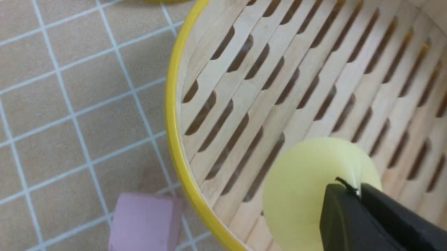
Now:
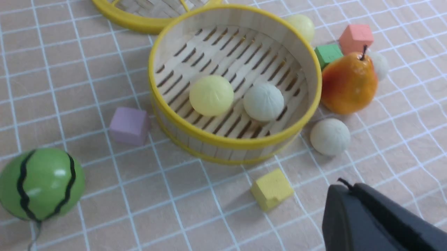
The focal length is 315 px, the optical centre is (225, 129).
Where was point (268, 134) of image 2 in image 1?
hidden
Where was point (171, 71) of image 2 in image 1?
[212, 94]
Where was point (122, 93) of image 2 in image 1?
[129, 134]
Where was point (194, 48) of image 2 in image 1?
[249, 36]
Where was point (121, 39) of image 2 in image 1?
[115, 19]
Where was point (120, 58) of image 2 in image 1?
[118, 60]
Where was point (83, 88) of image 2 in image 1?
[62, 130]
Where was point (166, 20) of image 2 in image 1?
out of view
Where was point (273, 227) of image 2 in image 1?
out of view
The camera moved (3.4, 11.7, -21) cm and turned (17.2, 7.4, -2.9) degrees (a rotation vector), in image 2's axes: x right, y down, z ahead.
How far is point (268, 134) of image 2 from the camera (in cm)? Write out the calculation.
In image 1: hidden, so can't triangulate
Depth by eye ≈ 40.2 cm
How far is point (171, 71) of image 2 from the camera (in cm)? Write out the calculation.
In image 1: (212, 94)
Lens distortion: small
Without the rotation = (212, 94) rotated by (-17.2, -7.4, 2.9) degrees = (170, 188)
Shift in y = 188 - 71 = 117 px
Pixels from centre = 188 - 129 = 59 px
Depth = (focal length × move down - pixels from centre × move ahead) / shift = (315 × 11.7 - 59 × (-21)) / 117 = (3685.5 - (-1239)) / 117 = 4924.5 / 117 = 42.1 cm
